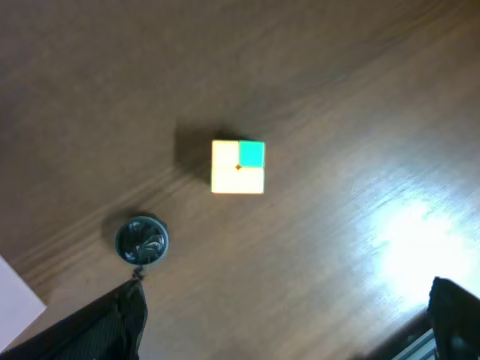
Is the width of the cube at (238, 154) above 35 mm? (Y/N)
Y
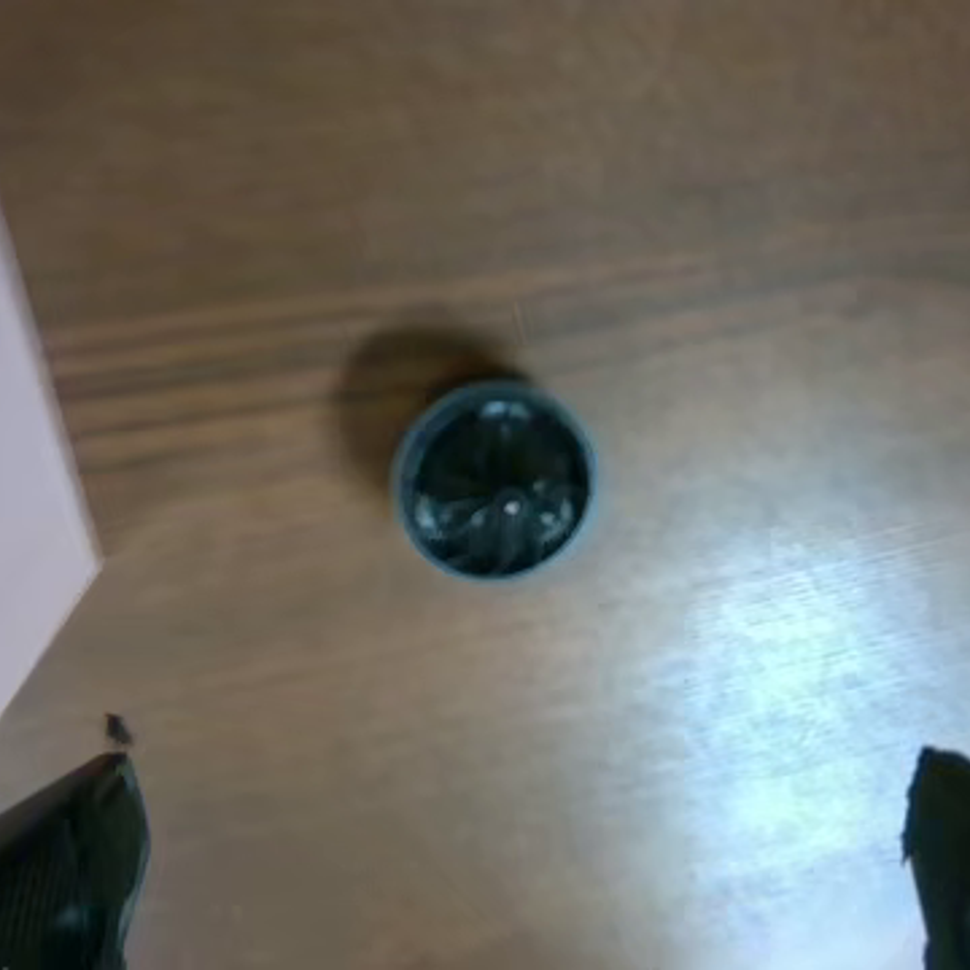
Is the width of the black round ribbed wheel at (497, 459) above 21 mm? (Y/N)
Y
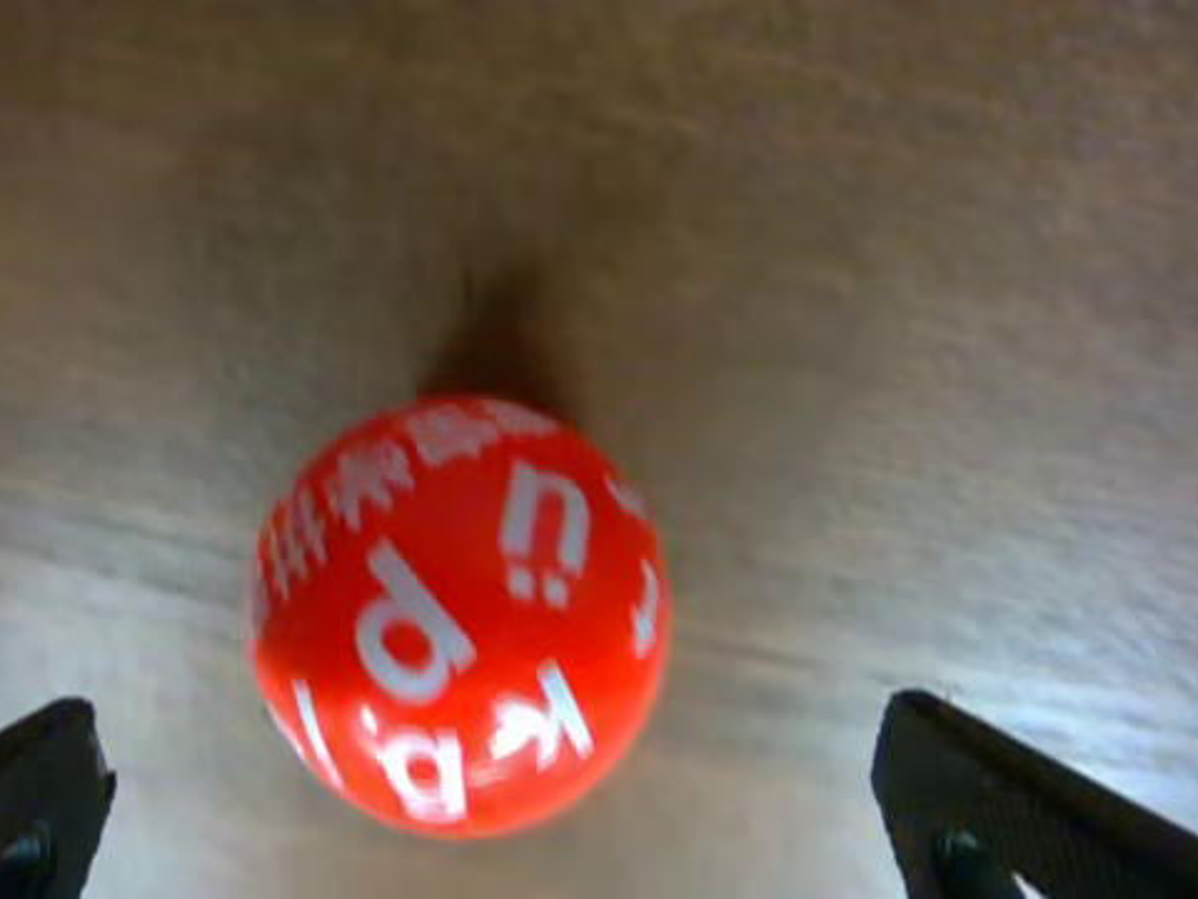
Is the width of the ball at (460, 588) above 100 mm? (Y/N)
N
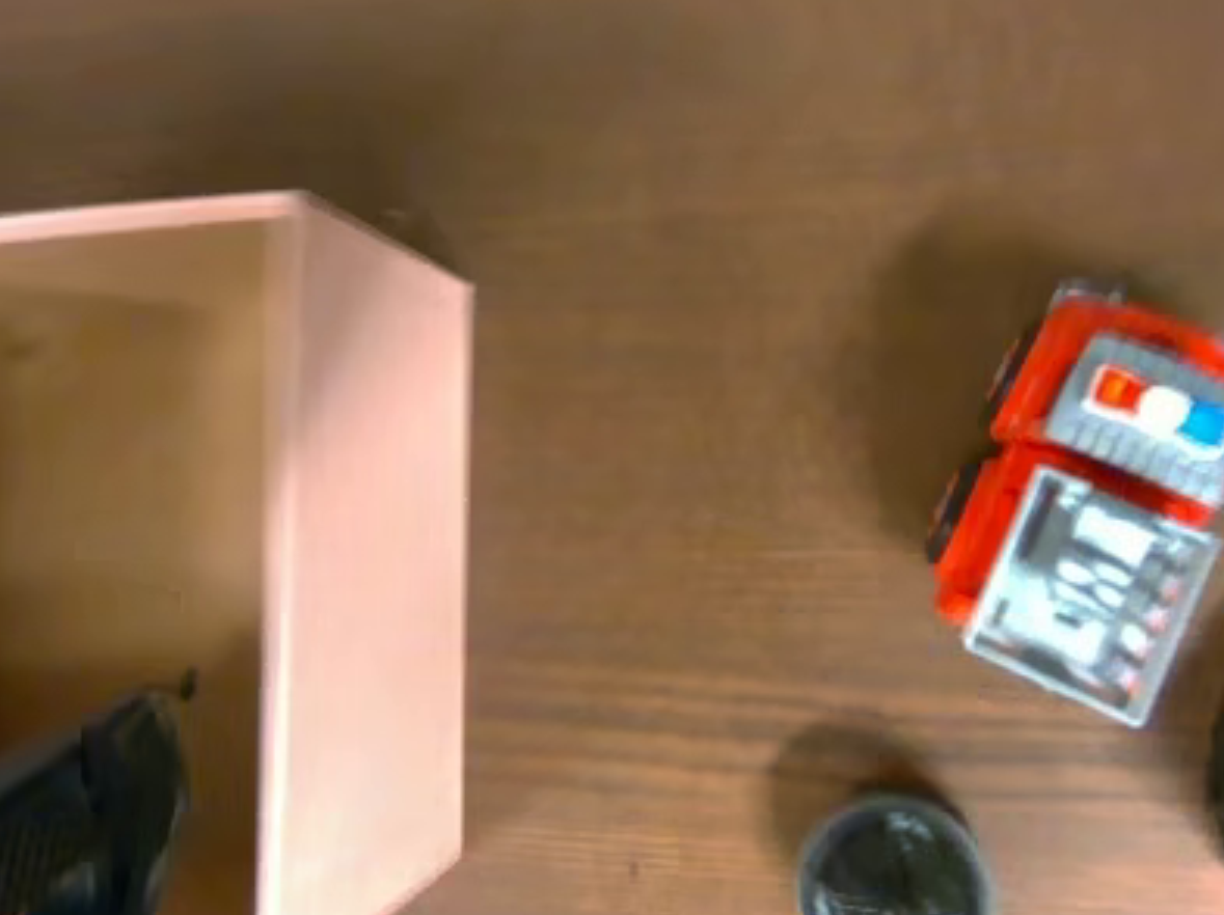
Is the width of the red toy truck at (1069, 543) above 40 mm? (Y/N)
Y
